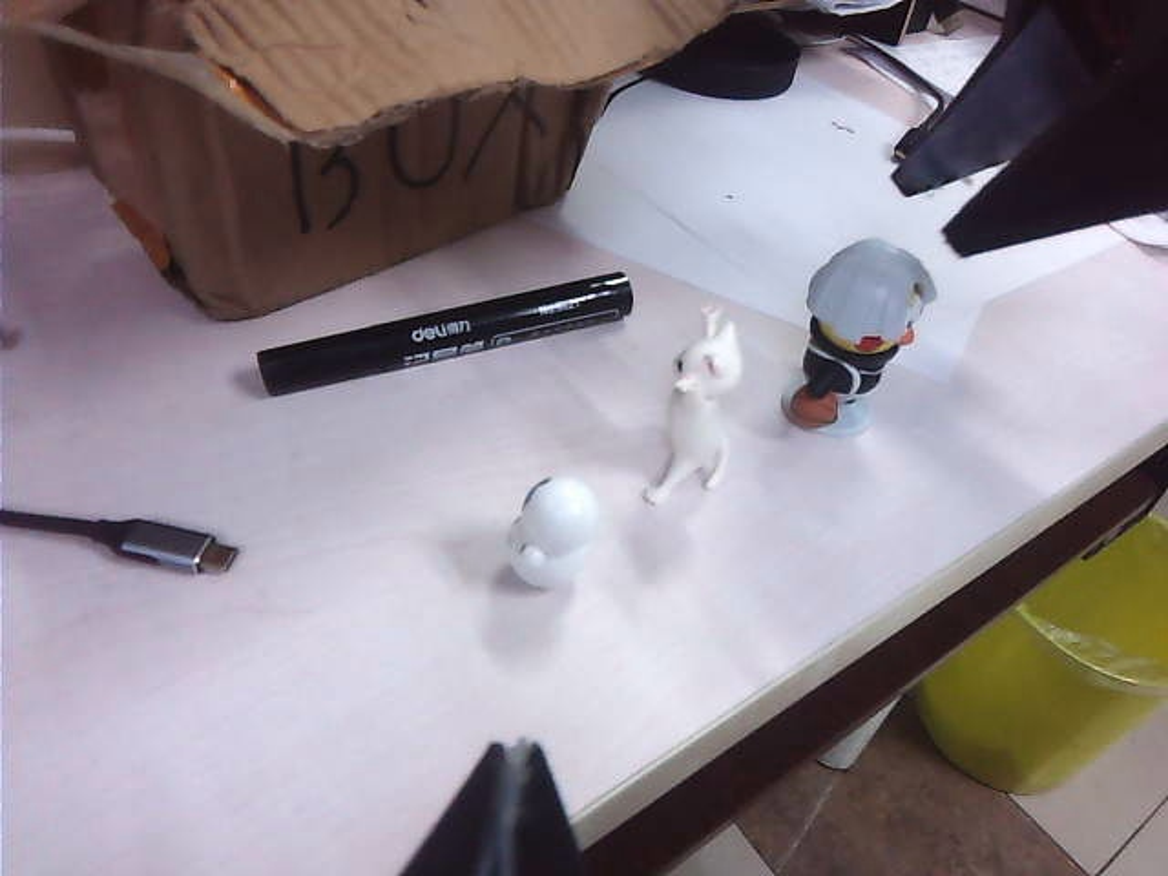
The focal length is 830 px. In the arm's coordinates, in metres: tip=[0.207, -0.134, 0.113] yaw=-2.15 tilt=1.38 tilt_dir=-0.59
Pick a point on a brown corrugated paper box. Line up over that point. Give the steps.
Brown corrugated paper box: pixel (351, 114)
Where the gripper would land: below the image
Offset right in the image ~ -0.052 m
Offset up in the image ~ 0.145 m
Image right, in the arm's axes = (cos(yaw), sin(yaw)) = (cos(-2.15), sin(-2.15)) = (-0.547, -0.837)
Image up, in the arm's axes = (-sin(yaw), cos(yaw)) = (0.837, -0.547)
Move = offset right * image right + offset up * image up = -0.052 * (-0.547, -0.837) + 0.145 * (0.837, -0.547) = (0.150, -0.036) m
Goal = tip + move = (0.207, -0.134) + (0.150, -0.036) = (0.357, -0.170) m
Length of the move = sqrt(0.150**2 + (-0.036)**2) = 0.154 m
Lined up to begin with (within 0.02 m)? 0.154 >= 0.02, so no
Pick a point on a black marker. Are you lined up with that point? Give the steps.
Black marker: pixel (533, 314)
Where the gripper would land: below the image
Offset right in the image ~ -0.012 m
Offset up in the image ~ 0.219 m
Image right, in the arm's axes = (cos(yaw), sin(yaw)) = (cos(-2.15), sin(-2.15)) = (-0.547, -0.837)
Image up, in the arm's axes = (-sin(yaw), cos(yaw)) = (0.837, -0.547)
Move = offset right * image right + offset up * image up = -0.012 * (-0.547, -0.837) + 0.219 * (0.837, -0.547) = (0.190, -0.110) m
Goal = tip + move = (0.207, -0.134) + (0.190, -0.110) = (0.397, -0.244) m
Length of the move = sqrt(0.190**2 + (-0.110)**2) = 0.220 m
Lined up (within 0.02 m)? 0.220 >= 0.02, so no
